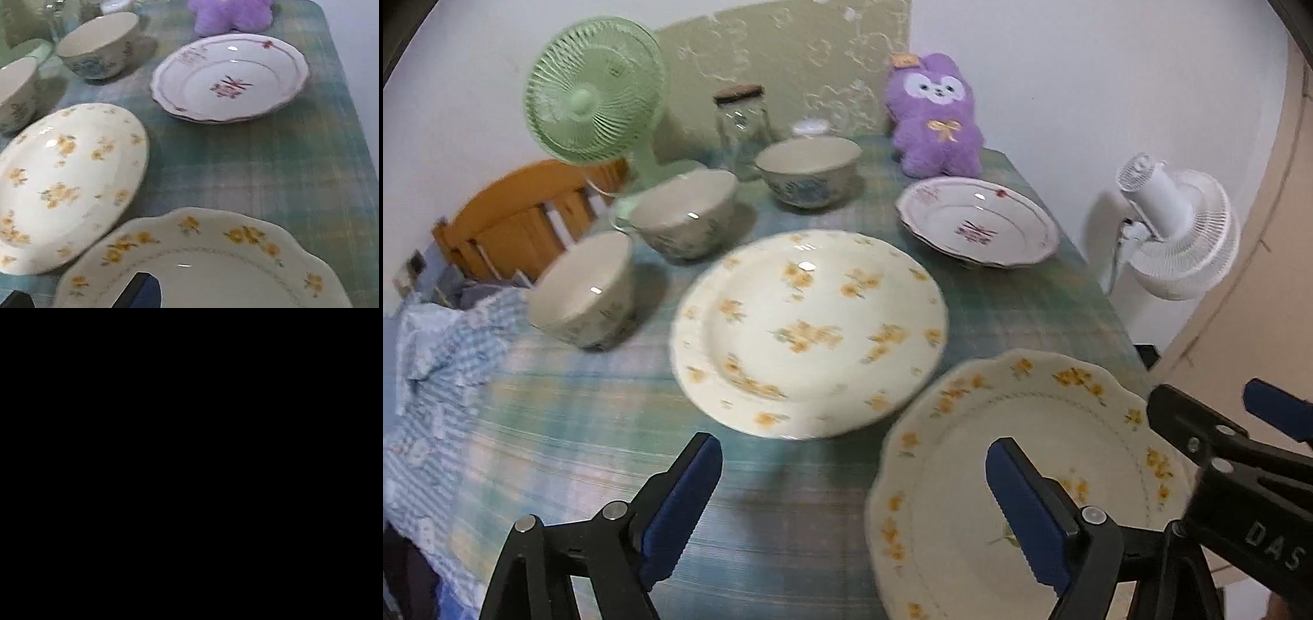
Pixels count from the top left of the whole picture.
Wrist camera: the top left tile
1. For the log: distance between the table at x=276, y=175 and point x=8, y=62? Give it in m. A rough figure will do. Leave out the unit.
0.59
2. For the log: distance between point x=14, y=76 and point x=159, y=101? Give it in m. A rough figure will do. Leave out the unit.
0.28
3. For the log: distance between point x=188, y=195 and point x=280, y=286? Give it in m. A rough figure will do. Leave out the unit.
0.12
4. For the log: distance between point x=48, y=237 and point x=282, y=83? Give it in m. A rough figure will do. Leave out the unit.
0.29
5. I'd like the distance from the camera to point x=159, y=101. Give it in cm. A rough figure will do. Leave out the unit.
34
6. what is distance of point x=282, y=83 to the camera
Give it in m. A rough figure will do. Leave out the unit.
0.36
